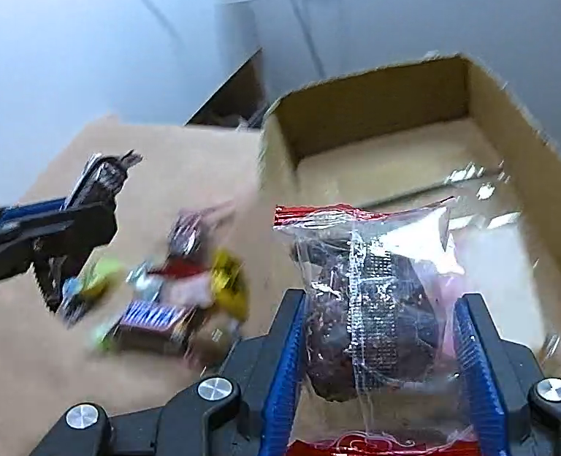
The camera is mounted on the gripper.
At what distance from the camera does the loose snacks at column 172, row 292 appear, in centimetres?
31.7 centimetres
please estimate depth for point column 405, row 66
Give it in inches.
12.9 inches
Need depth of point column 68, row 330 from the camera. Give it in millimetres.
339 millimetres
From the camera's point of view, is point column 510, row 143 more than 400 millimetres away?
No
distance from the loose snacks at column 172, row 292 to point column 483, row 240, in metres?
0.213 metres
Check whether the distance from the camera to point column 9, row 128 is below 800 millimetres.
Yes
